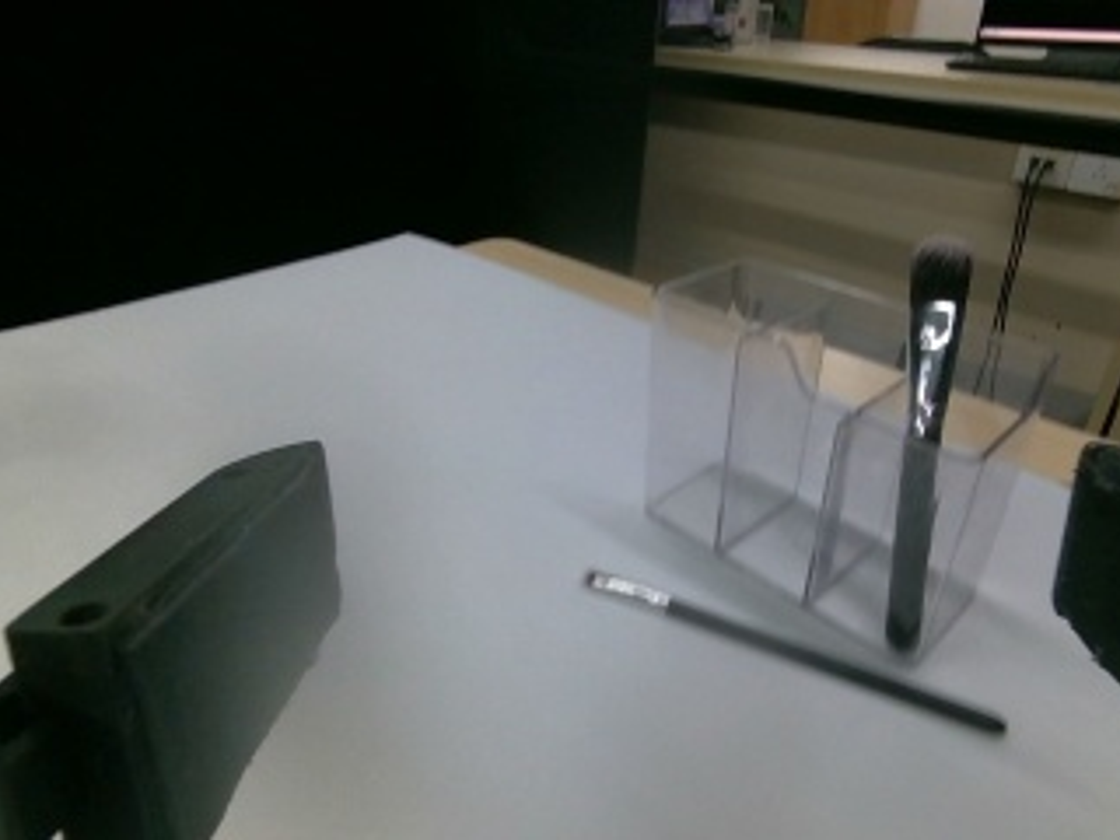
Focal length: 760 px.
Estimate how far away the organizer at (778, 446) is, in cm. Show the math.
Physical size ≈ 11.3 cm
Opposite edges: (769, 581), (867, 293)
Size in pixels = √((867 - 769)² + (581 - 293)²) = 304 px
Depth = focal length × physical size / size in pixels = 760 × 11.3 / 304 = 28.2 cm
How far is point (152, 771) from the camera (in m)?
0.055
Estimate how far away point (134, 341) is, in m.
0.464
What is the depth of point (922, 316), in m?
0.263
